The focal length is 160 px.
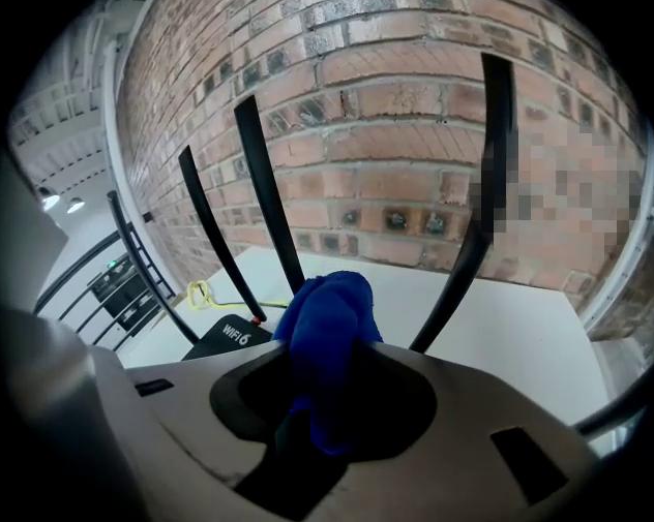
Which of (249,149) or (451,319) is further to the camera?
(451,319)

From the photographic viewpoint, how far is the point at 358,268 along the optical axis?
0.965ft

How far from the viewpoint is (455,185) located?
17.2 cm

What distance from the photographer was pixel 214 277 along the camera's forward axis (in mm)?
323

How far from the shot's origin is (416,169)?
0.185 m

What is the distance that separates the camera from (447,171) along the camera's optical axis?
167mm

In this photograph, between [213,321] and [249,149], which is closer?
[249,149]

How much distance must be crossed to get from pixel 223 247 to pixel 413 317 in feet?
0.791

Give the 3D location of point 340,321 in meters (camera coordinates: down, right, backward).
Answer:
(0.038, 0.009, -0.093)

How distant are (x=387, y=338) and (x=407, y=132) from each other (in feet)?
0.896

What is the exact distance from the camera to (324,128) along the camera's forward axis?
0.200m

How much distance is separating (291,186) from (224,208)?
0.266 m

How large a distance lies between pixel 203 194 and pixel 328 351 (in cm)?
15.5

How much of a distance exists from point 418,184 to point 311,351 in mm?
245

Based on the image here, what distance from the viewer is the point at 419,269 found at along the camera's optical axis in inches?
10.56

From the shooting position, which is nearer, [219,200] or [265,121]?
[265,121]

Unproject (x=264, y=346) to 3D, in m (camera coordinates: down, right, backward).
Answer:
(0.054, -0.039, -0.087)

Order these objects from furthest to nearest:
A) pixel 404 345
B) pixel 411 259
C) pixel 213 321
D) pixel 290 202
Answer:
pixel 290 202 > pixel 411 259 > pixel 213 321 > pixel 404 345

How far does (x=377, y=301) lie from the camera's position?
8.85 inches

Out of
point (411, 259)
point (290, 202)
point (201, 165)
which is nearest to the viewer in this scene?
point (411, 259)

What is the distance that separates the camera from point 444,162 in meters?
0.163

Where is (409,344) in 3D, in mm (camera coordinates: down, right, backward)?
(101, 99, -162)

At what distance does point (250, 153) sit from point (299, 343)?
105 millimetres
